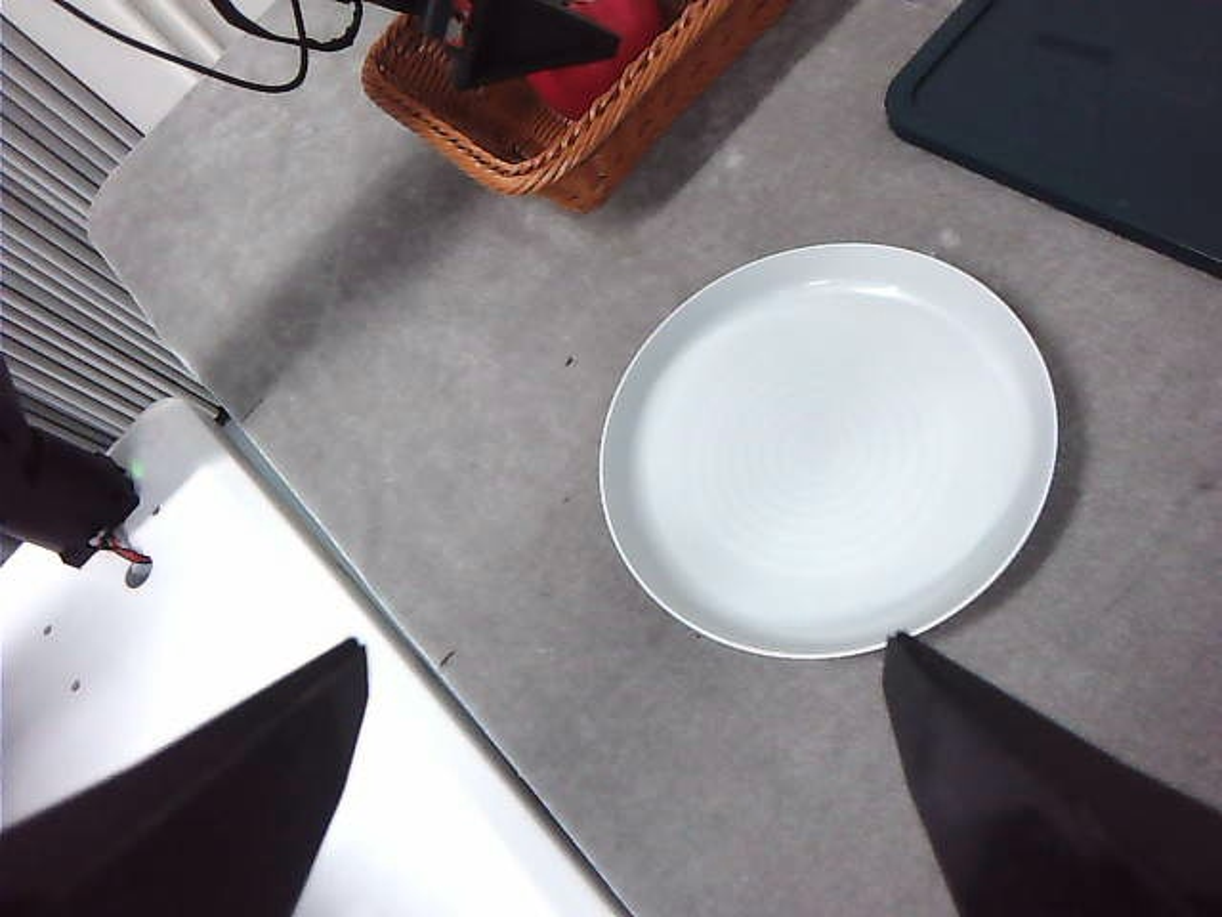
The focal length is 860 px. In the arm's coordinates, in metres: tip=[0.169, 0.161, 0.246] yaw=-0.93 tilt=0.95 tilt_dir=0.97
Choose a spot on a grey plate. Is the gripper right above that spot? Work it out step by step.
Grey plate: at (829, 447)
Spot straight below the gripper: (887, 831)
Offset right in the image: about -0.001 m
Offset up in the image: about 0.148 m
Image right, in the arm's axes = (cos(yaw), sin(yaw)) = (cos(-0.93), sin(-0.93)) = (0.598, -0.802)
Image up, in the arm's axes = (-sin(yaw), cos(yaw)) = (0.802, 0.598)
Move = offset right * image right + offset up * image up = -0.001 * (0.598, -0.802) + 0.148 * (0.802, 0.598) = (0.118, 0.089) m
New position = tip + move = (0.169, 0.161) + (0.118, 0.089) = (0.287, 0.250) m
Length of the move = sqrt(0.118^2 + 0.089^2) = 0.148 m
Lined up (within 0.02 m)? 0.148 >= 0.02, so no
